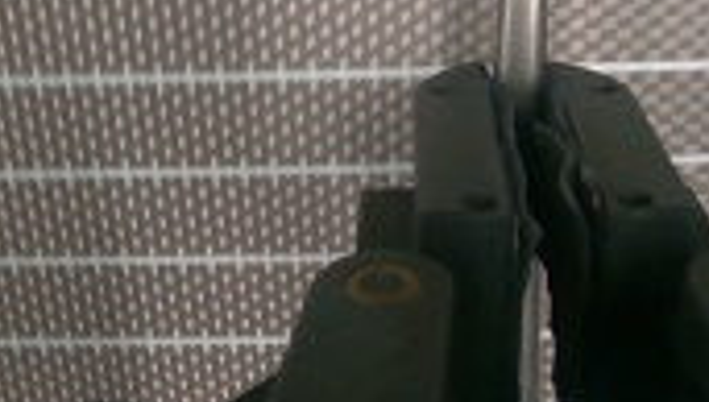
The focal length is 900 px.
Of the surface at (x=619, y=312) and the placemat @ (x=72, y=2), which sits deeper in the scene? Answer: The placemat @ (x=72, y=2), by depth.
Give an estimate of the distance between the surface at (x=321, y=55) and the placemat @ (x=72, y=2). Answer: Around 0.030 m.
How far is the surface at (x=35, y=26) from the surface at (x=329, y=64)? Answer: Roughly 0.036 m in a straight line.
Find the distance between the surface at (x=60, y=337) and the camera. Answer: About 0.134 m.
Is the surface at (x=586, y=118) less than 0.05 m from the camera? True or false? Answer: False.
